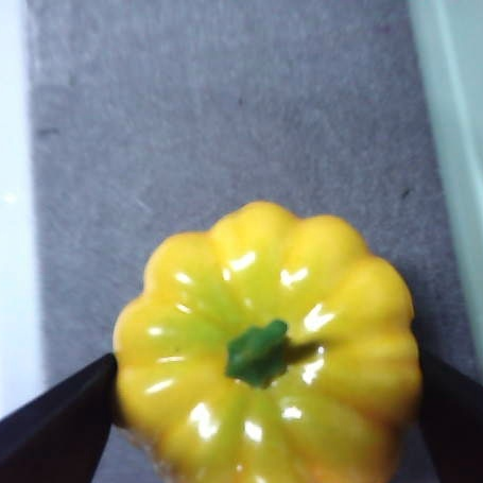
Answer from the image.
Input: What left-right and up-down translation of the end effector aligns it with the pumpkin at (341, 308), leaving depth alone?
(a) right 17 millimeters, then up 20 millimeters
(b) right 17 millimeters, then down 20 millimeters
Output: (a)
